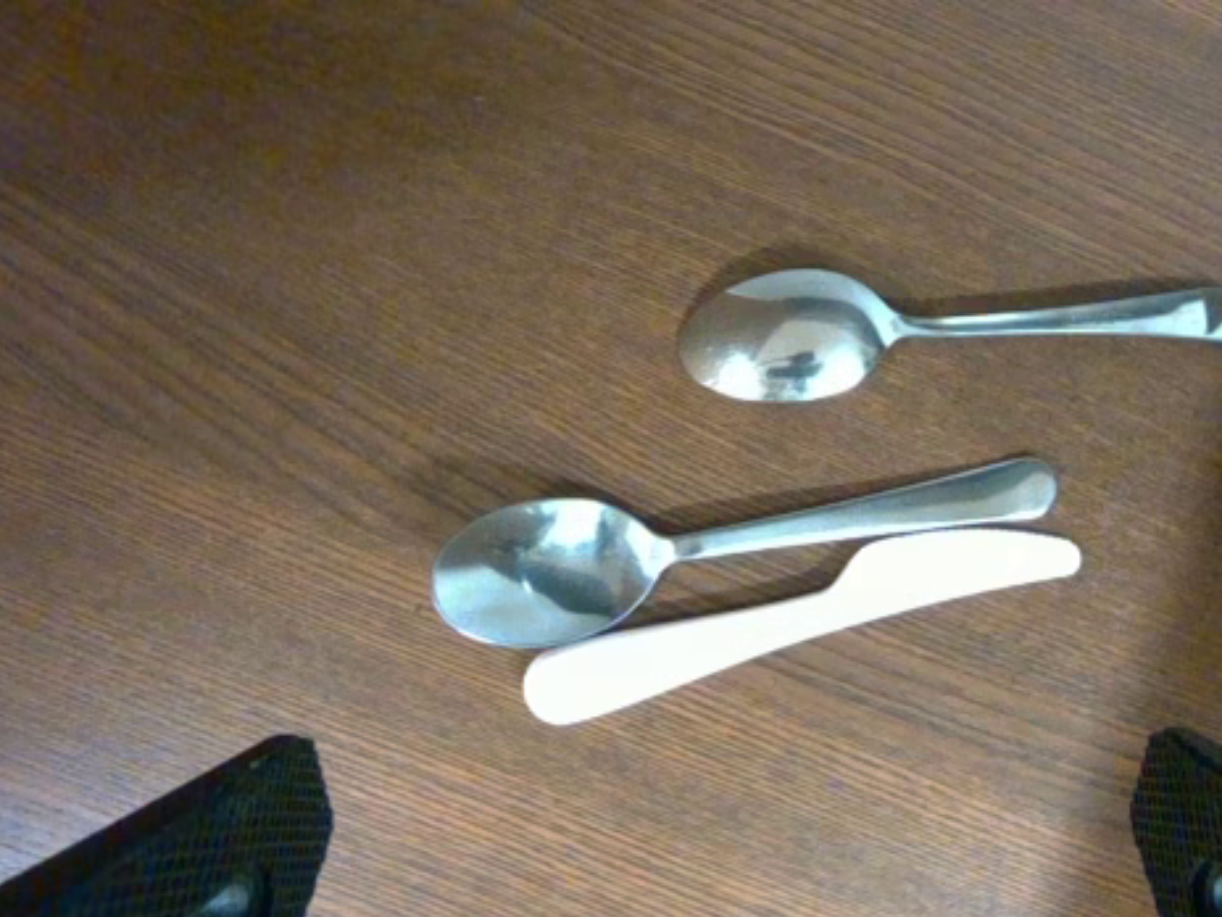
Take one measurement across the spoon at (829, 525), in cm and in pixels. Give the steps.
Physical span ≈ 19.1 cm
Edges: (433, 592), (1054, 488)
Apparent span = √((1054 - 433)² + (592 - 488)²) = 630 px
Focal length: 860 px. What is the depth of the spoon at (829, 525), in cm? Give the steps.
Depth = focal length · physical span / apparent span = 860 · 19.1 / 630 = 26.1 cm
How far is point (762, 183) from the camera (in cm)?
28.3
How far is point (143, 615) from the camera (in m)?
0.248
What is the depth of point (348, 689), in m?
0.250
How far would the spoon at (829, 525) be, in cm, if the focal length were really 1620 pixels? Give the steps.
Depth = focal length · physical span / apparent span = 1620 · 19.1 / 630 = 49.1 cm
